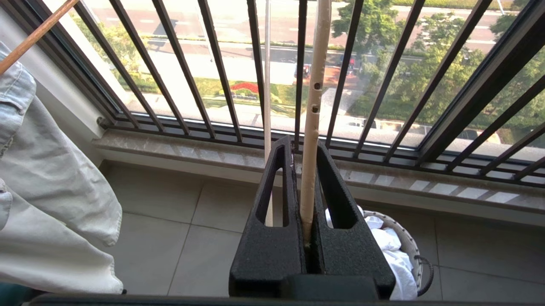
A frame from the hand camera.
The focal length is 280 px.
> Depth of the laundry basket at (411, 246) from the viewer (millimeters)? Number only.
1017
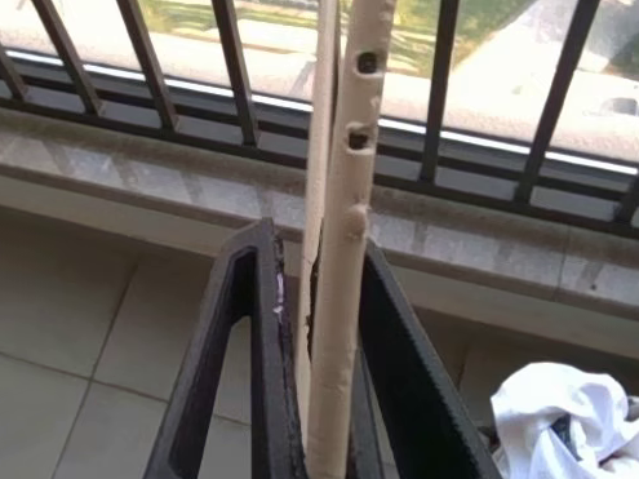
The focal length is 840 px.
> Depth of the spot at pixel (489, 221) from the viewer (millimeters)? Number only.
1238
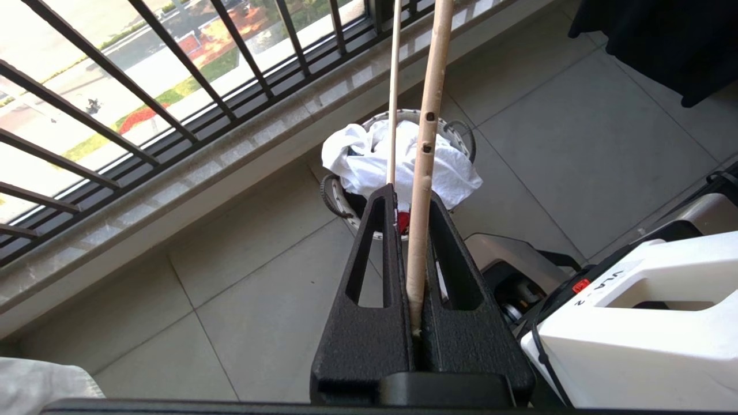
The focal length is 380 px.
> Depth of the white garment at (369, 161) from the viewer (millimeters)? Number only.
978
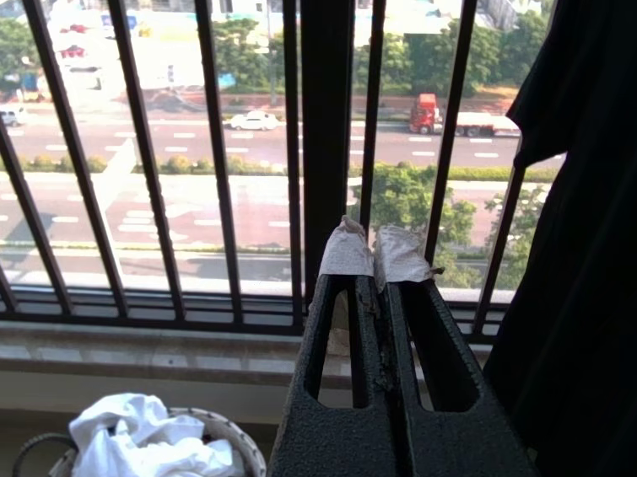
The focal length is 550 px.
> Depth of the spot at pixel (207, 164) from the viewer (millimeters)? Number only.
1021
